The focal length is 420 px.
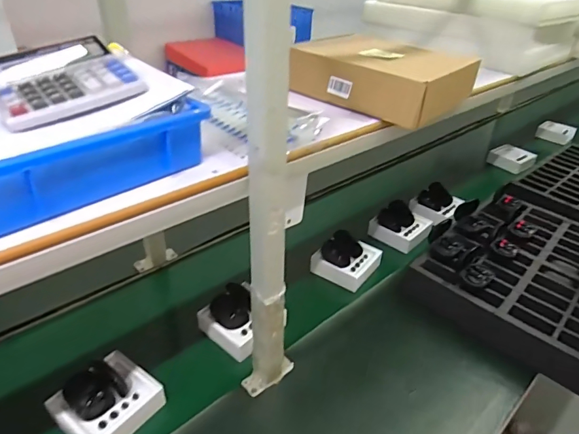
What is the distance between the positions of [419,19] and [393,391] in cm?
100.2

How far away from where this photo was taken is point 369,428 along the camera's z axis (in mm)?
777

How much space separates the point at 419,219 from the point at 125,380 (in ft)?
2.839

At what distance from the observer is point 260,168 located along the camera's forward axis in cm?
55.6

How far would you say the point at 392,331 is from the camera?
916 millimetres

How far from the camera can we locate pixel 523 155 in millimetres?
1645

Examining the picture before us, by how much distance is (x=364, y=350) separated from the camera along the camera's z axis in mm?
891

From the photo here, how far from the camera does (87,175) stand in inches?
18.34

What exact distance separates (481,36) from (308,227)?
0.687m

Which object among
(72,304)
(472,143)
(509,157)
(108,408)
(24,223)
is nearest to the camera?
(24,223)

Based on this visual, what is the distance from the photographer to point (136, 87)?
0.536 m

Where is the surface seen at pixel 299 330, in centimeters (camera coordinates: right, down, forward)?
(2.7, 29.0, 107.5)

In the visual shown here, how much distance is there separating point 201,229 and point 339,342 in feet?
1.596

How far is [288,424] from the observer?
2.528 feet

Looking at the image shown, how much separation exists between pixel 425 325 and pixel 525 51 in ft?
2.414

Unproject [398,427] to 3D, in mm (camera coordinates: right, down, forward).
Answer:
(204, 393, 775)

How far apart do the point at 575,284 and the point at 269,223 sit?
78.1 centimetres

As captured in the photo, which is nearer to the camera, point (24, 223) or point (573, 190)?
point (24, 223)

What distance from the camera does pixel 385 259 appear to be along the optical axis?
117.3 centimetres

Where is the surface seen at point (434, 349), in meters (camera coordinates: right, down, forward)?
(0.310, 0.282, 0.878)

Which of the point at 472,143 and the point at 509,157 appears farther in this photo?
the point at 472,143

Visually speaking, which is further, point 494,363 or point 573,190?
point 573,190

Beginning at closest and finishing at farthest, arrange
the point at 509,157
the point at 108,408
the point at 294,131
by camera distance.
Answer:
the point at 294,131 → the point at 108,408 → the point at 509,157
